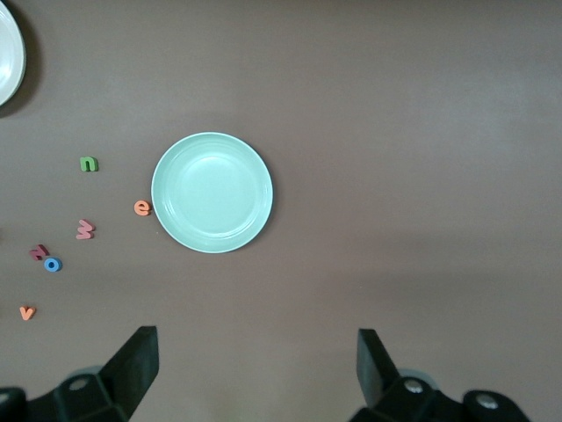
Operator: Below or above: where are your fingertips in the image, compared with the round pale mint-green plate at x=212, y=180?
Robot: The fingertips appear below the round pale mint-green plate at x=212, y=180 in the image.
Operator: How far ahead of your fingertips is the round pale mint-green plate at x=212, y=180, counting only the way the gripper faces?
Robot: Around 42.1 cm to go.
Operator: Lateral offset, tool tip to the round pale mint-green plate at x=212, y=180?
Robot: About 10.5 cm to the left.
